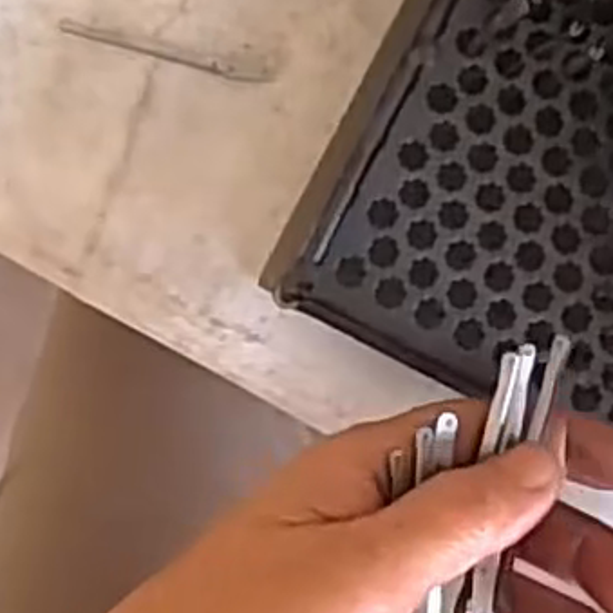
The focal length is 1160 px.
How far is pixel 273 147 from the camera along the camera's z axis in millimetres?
368

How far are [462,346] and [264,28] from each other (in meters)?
0.129

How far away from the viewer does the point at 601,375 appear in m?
0.311

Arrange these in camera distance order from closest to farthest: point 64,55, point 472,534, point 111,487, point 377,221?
1. point 472,534
2. point 377,221
3. point 64,55
4. point 111,487

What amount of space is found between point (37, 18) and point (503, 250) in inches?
6.48

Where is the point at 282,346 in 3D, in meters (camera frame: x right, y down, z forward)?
(-0.007, 0.012, 0.364)

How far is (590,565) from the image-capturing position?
0.927 feet

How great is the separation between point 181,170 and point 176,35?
0.043 m

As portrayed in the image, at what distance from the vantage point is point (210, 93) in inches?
14.38

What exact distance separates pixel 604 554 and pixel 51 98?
0.209 m

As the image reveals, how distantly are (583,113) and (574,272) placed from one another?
0.143ft

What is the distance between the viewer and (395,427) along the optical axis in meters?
0.278

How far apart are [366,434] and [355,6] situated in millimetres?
160

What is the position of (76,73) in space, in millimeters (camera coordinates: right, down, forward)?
(-72, -73, 359)

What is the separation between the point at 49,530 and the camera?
42.3 cm

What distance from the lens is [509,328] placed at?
0.308 metres

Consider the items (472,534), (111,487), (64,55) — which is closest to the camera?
(472,534)

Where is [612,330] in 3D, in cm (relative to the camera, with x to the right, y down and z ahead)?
(8.1, 0.6, 31.1)

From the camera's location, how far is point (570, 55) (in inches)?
12.33

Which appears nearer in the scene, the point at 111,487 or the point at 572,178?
the point at 572,178

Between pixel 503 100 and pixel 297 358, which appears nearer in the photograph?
pixel 503 100

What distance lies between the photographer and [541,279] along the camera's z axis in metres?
0.309
